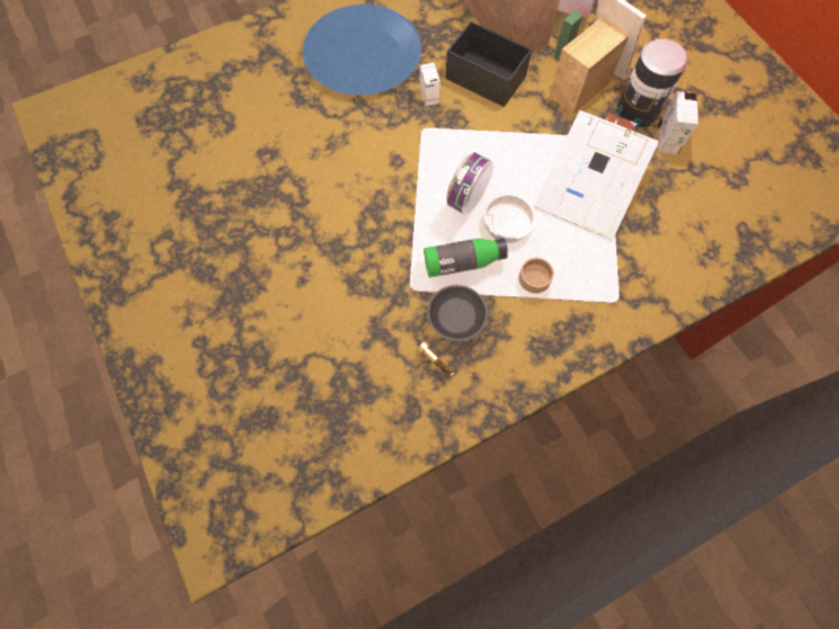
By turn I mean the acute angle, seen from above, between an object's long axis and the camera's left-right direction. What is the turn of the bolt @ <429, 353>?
around 45 deg
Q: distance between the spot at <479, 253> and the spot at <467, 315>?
around 86 mm
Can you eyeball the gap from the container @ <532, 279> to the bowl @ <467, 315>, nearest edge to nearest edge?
around 62 mm
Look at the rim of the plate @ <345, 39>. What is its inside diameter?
around 194 mm
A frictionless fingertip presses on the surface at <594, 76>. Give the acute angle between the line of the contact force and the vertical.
around 90 deg
